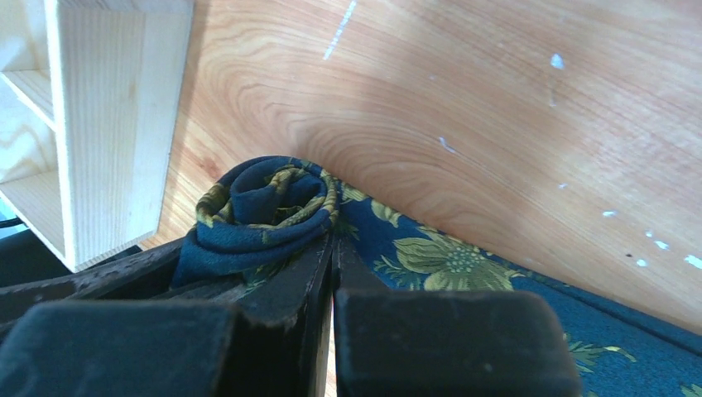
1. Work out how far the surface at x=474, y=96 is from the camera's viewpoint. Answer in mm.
roughly 113 mm
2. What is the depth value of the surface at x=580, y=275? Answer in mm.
roughly 116 mm
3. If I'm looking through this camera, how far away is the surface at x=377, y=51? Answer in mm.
roughly 123 mm
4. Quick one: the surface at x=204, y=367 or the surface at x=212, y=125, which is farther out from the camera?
the surface at x=212, y=125
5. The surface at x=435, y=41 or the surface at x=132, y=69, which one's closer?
the surface at x=435, y=41
